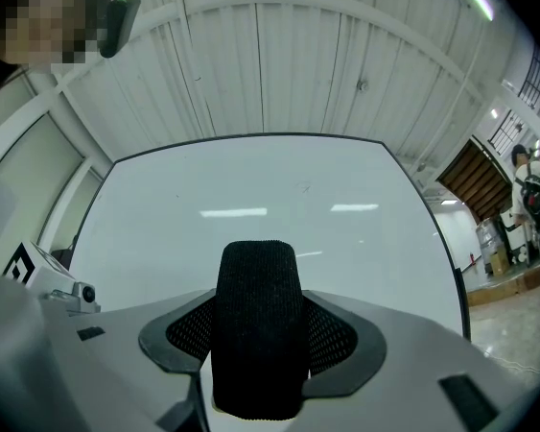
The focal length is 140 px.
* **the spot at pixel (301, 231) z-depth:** 0.309 m
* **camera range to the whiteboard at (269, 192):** 0.359 m
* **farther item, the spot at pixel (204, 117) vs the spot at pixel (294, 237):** the spot at pixel (204, 117)
